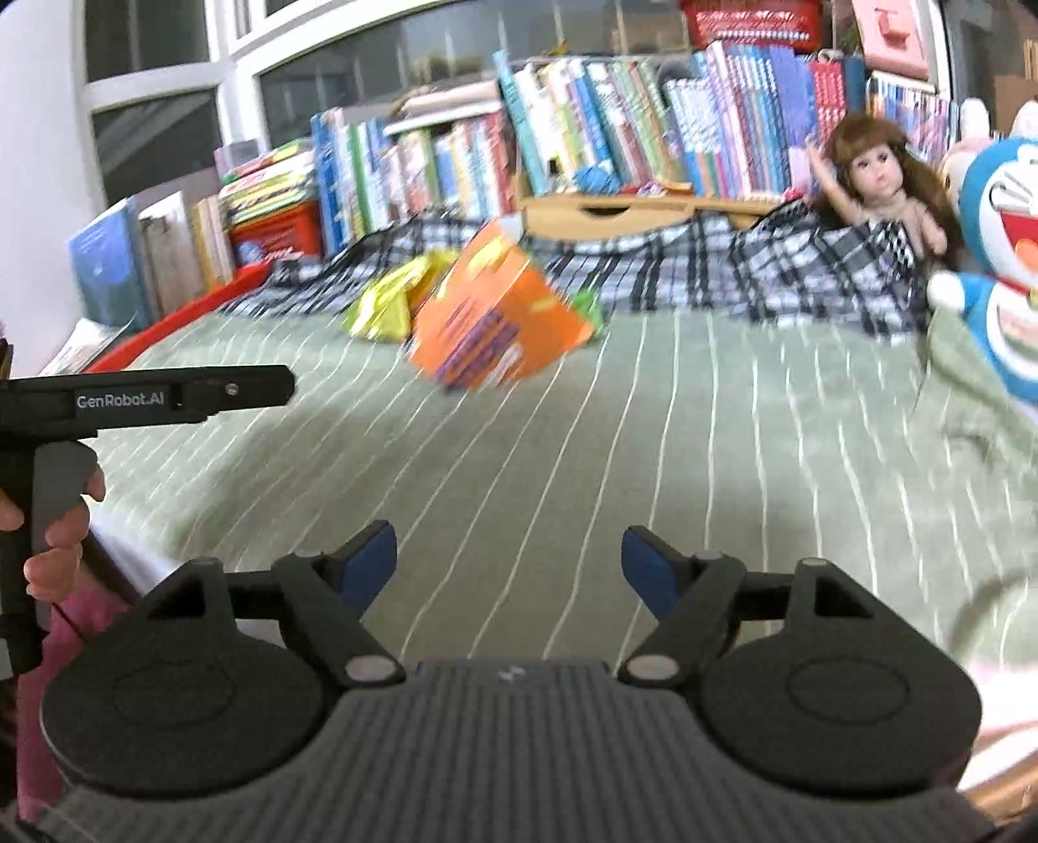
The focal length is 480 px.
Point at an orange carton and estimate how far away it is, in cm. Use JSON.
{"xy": [497, 318], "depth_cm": 33.9}
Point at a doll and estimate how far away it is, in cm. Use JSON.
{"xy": [876, 182], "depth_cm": 38.0}
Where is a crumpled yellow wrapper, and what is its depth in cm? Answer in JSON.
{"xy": [396, 296], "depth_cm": 40.3}
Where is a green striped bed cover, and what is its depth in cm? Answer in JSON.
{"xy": [649, 441], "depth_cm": 29.1}
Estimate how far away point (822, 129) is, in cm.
48.2
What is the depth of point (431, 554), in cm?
23.5
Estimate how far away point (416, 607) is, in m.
0.21
